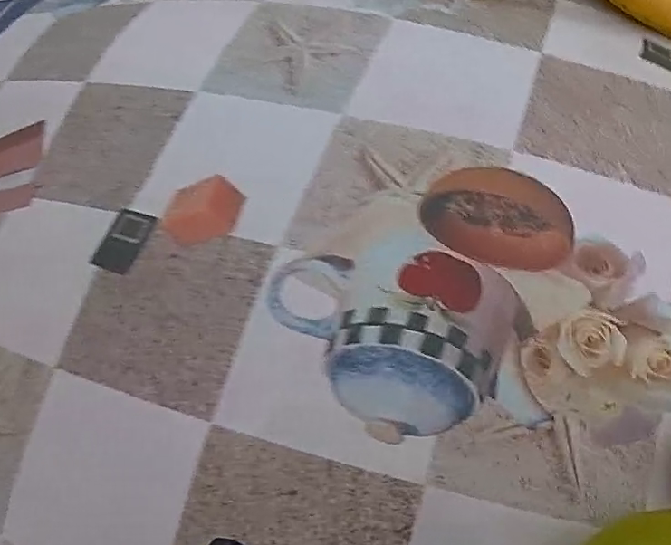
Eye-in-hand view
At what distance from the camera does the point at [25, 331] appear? 18.7 cm
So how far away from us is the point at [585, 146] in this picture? 19.3 cm
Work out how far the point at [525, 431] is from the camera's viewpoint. 14.8 cm
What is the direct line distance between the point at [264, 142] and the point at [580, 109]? 12.3 cm
